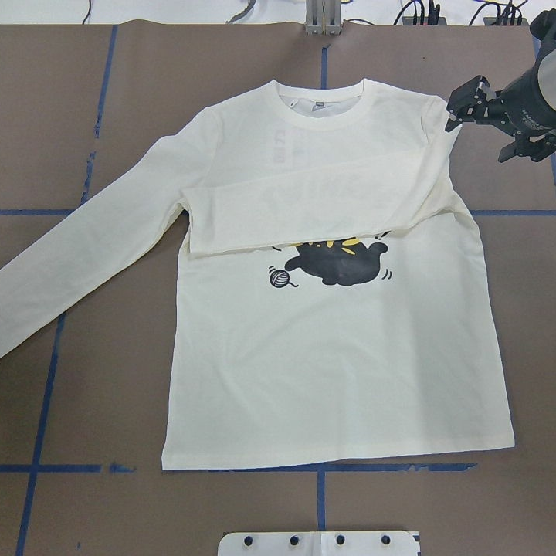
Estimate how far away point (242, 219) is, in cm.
89.1
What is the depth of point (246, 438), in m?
0.769
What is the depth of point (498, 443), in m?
0.767
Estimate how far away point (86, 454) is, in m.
0.761
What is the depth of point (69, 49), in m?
1.021
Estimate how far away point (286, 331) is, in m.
0.823
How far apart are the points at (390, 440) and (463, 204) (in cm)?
39.5
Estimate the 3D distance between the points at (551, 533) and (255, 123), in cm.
79.0
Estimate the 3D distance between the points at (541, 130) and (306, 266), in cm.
39.9
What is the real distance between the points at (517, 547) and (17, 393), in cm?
73.8
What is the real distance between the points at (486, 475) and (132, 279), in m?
0.608
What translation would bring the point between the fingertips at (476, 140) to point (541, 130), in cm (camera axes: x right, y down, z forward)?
4.4, 2.2, -12.9
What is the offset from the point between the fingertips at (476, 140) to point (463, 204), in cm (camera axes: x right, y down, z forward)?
1.1, 7.4, 12.3
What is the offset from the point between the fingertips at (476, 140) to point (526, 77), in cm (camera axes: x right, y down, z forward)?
1.7, -3.1, -15.5
